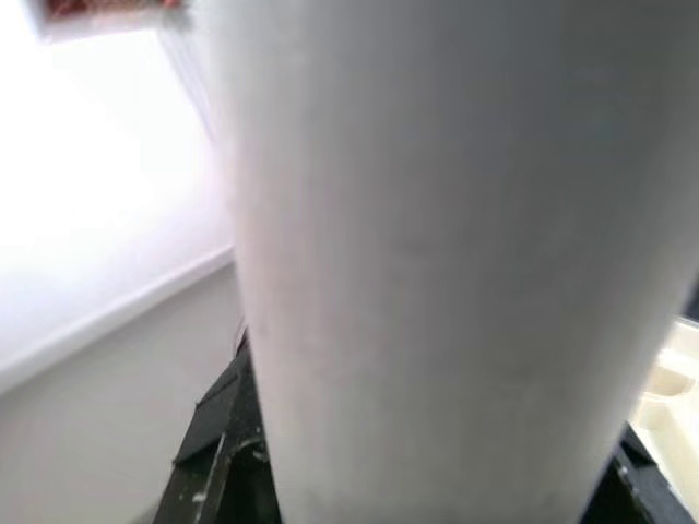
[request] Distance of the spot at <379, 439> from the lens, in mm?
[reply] Approximately 60 mm
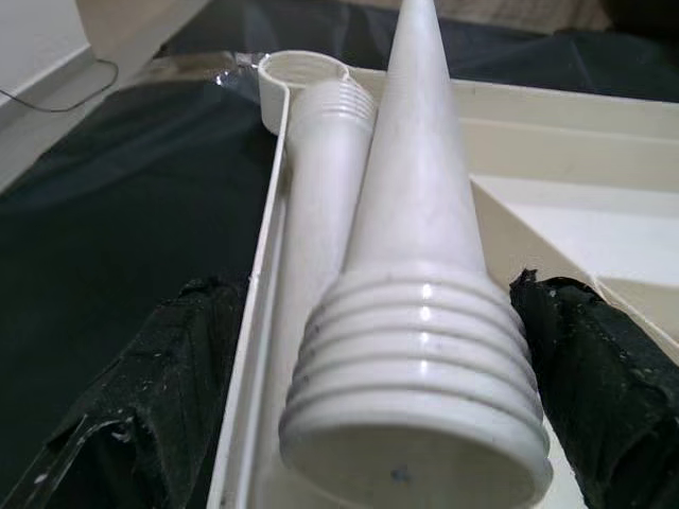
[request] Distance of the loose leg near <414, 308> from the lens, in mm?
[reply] Approximately 69 mm
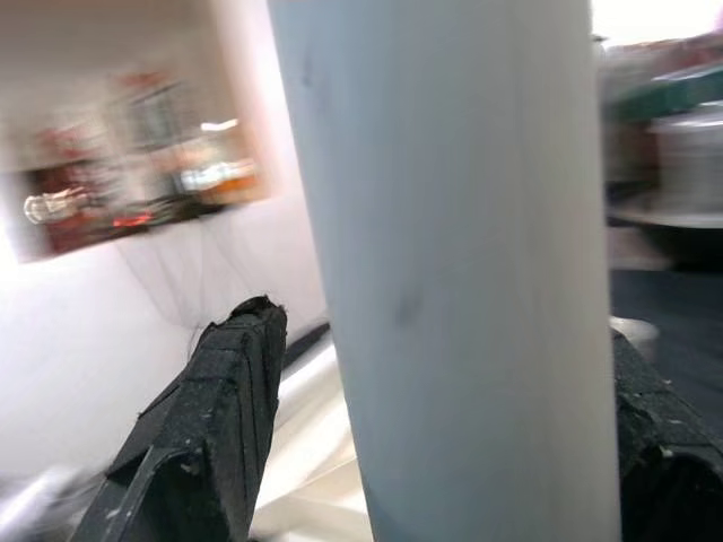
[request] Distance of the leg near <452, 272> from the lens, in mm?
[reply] Approximately 52 mm
